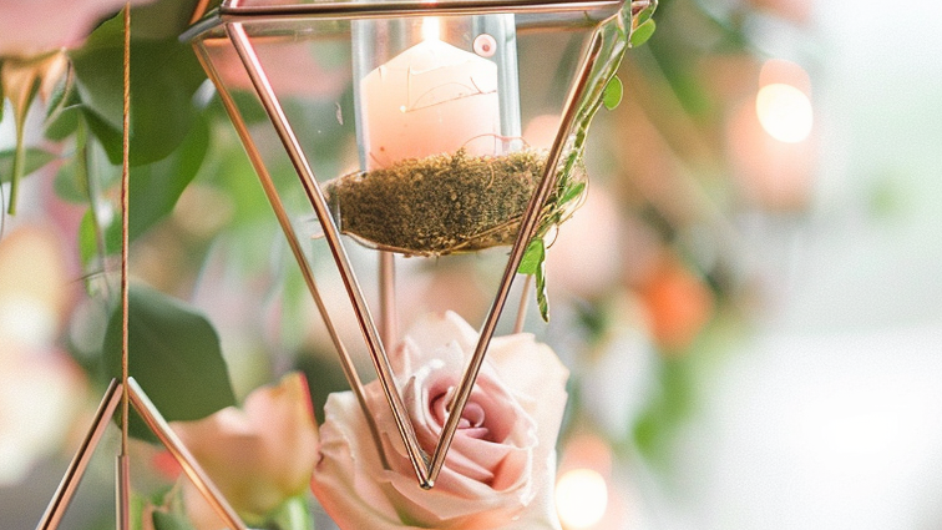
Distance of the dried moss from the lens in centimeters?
About 54.1cm.
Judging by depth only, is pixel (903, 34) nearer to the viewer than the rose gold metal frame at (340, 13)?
No.
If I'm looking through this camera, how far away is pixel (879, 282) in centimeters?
About 86.0cm.
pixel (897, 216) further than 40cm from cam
Yes.
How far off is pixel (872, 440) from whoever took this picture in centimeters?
About 85.5cm.
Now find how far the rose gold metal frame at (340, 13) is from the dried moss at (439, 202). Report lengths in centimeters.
About 5.5cm.
